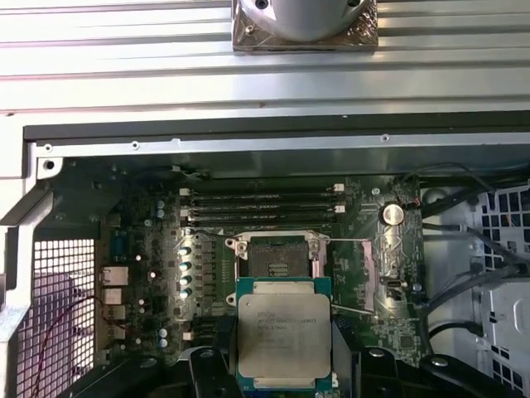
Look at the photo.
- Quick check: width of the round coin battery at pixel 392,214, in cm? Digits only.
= 2.4
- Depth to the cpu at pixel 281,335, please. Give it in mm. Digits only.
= 151
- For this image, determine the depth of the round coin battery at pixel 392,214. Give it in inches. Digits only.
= 12.5
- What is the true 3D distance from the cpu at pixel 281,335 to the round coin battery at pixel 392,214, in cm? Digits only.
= 21.0
